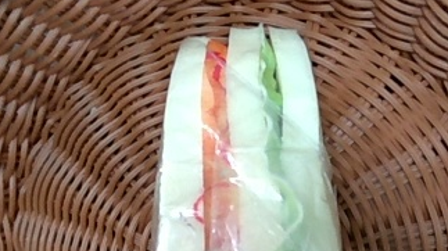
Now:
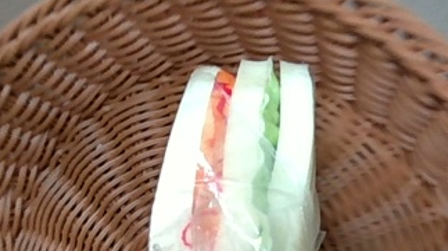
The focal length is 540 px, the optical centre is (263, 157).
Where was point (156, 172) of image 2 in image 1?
[158, 132]
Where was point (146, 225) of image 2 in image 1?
[153, 192]
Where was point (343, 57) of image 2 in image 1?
out of view
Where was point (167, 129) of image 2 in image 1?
[165, 83]
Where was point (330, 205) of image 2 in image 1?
[359, 149]
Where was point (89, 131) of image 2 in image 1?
[81, 94]
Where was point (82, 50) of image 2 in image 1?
[61, 0]
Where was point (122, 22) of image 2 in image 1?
out of view
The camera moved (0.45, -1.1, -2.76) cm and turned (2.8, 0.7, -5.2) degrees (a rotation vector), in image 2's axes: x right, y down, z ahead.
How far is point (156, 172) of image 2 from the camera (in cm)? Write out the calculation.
Same point in image 1: (158, 132)
Lens distortion: small
Without the rotation = (158, 132) rotated by (-2.8, -0.7, 5.2) degrees = (153, 149)
Disparity in y = 149 - 172 = -23 px
Pixels from centre = 149 - 157 = -8 px
Depth = (focal length × move down - pixels from centre × move ahead) / disparity = (540 × (-1.1) - (-8) × (-2.76)) / (-23) = (-594 - 22.08) / (-23) = -616.08 / (-23) = 26.8 cm
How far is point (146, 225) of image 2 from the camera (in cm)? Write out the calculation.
Same point in image 1: (153, 192)
Lens distortion: small
Without the rotation = (153, 192) rotated by (-2.8, -0.7, 5.2) degrees = (142, 208)
Disparity in y = 208 - 225 = -17 px
Pixels from centre = 208 - 157 = 51 px
Depth = (focal length × move down - pixels from centre × move ahead) / disparity = (540 × (-1.1) - 51 × (-2.76)) / (-17) = (-594 - (-140.76)) / (-17) = -453.24 / (-17) = 26.7 cm
